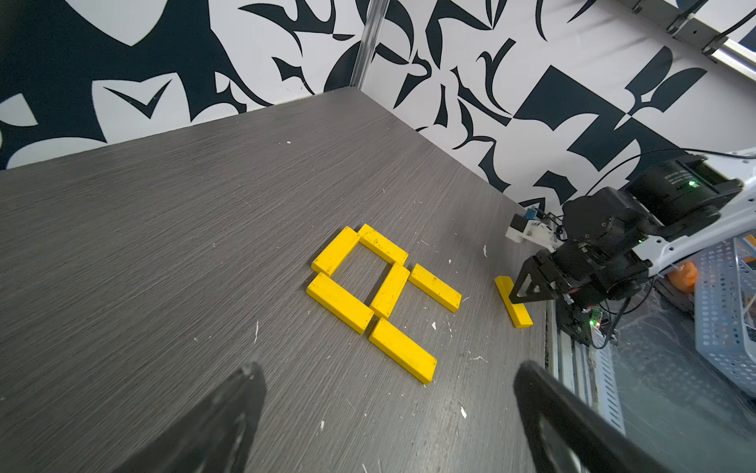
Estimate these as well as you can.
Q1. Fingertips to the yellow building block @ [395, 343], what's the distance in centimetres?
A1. 25.7 centimeters

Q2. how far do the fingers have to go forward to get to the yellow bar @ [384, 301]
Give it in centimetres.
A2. 22.5 centimeters

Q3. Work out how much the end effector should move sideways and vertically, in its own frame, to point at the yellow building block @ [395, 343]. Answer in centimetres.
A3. right by 1.4 centimeters, down by 18.6 centimeters

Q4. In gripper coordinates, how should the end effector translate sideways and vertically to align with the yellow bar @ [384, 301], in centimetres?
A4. right by 0.1 centimeters, down by 16.4 centimeters

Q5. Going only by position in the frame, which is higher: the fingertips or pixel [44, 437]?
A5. the fingertips

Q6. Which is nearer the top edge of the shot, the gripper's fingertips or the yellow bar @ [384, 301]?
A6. the yellow bar @ [384, 301]

